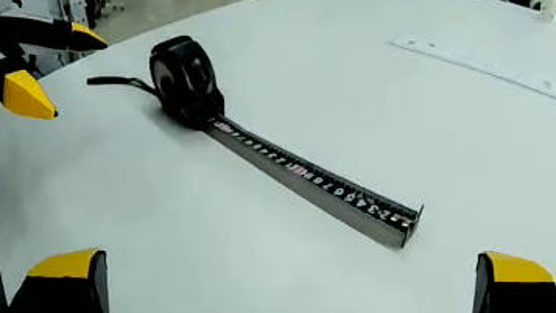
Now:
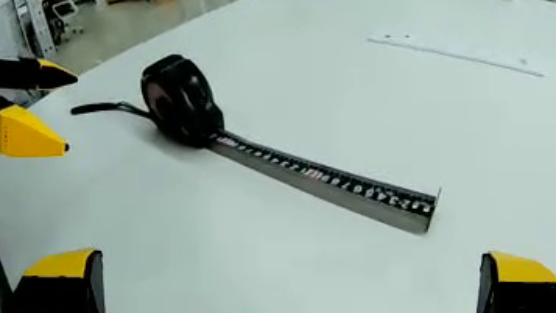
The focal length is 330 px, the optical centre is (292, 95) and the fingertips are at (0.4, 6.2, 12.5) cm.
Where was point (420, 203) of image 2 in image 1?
[400, 217]
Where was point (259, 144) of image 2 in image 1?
[252, 132]
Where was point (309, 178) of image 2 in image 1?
[293, 173]
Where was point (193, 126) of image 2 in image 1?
[192, 108]
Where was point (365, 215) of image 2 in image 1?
[342, 220]
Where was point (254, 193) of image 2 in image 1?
[242, 183]
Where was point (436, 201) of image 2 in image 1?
[418, 217]
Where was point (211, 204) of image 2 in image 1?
[202, 190]
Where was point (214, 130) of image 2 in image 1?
[213, 114]
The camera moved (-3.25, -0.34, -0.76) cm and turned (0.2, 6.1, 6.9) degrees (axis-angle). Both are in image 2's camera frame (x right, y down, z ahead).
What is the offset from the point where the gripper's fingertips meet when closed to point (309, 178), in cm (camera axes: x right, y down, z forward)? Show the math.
Match in image 1: (293, 173)
Lens distortion: small
Without the rotation = (293, 173) rotated by (-0.2, -6.1, -6.9) degrees = (267, 176)
Shift in x = 267 - 309 = -42 px
Pixels from centre = 267 - 292 = -25 px
Depth = (focal length · move right - pixels from centre · move ahead) / shift = (330 · (-3.25) - (-25) · (-0.76)) / (-42) = (-1072.5 - 19) / (-42) = -1091.5 / (-42) = 26.0 cm
Right of the camera ≈ 1.4 cm
Down from the camera ≈ 6.7 cm
Offset = (right, down, depth) - fingertips = (1.4, 6.7, 26.0) - (0.4, 6.2, 12.5) = (1.0, 0.5, 13.5) cm
Between the fingers? no
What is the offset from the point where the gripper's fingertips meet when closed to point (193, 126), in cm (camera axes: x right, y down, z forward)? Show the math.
Match in image 1: (192, 108)
Lens distortion: small
Without the rotation = (192, 108) rotated by (-0.2, -6.1, -6.9) degrees = (155, 124)
Shift in x = 155 - 193 = -38 px
Pixels from centre = 155 - 292 = -137 px
Depth = (focal length · move right - pixels from centre · move ahead) / shift = (330 · (-3.25) - (-137) · (-0.76)) / (-38) = (-1072.5 - 104.12) / (-38) = -1176.62 / (-38) = 31.0 cm
Right of the camera ≈ -9.6 cm
Down from the camera ≈ 3.1 cm
Offset = (right, down, depth) - fingertips = (-9.6, 3.1, 31.0) - (0.4, 6.2, 12.5) = (-10.0, -3.1, 18.5) cm
Between the fingers? no
